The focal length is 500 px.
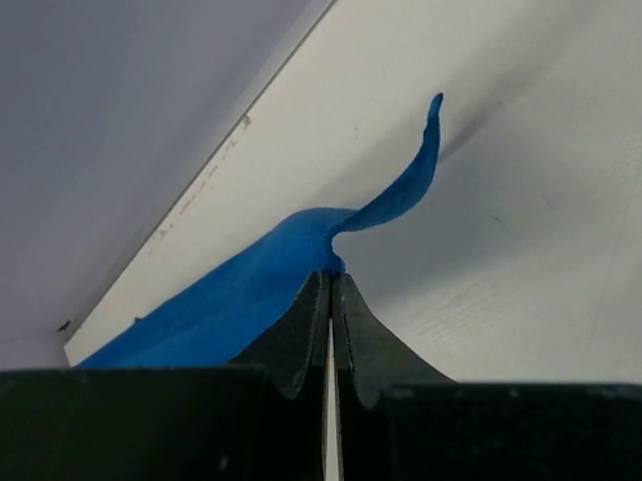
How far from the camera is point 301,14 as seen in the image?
51.2 centimetres

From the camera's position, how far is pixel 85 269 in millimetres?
803

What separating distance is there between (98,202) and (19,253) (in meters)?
0.133

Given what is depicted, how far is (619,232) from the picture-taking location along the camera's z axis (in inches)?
13.56

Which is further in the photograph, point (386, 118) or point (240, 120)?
point (240, 120)

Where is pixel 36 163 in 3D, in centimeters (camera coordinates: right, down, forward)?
(-30.2, -8.2, 53.4)

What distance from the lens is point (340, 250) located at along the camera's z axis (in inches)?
20.11

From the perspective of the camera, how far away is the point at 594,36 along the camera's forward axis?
342mm

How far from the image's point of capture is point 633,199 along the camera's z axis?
13.27 inches

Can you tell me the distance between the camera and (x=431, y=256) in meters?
0.444

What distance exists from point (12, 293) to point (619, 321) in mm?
794

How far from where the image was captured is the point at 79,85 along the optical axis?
1.536ft

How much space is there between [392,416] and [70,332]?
1.047m

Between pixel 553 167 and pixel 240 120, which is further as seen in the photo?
pixel 240 120

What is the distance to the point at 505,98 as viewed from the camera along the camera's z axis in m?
0.387

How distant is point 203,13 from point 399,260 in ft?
0.964

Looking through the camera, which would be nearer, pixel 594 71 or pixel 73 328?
pixel 594 71

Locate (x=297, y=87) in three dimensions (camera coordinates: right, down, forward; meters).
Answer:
(-0.025, -0.163, 0.527)

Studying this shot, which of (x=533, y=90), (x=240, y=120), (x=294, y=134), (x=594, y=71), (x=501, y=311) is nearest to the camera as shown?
(x=594, y=71)

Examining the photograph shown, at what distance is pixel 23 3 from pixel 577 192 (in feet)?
1.433

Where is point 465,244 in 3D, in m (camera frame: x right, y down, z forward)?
(0.123, 0.004, 0.421)

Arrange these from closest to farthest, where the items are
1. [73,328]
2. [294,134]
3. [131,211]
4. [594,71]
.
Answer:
[594,71]
[294,134]
[131,211]
[73,328]

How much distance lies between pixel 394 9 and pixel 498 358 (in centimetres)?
31.9
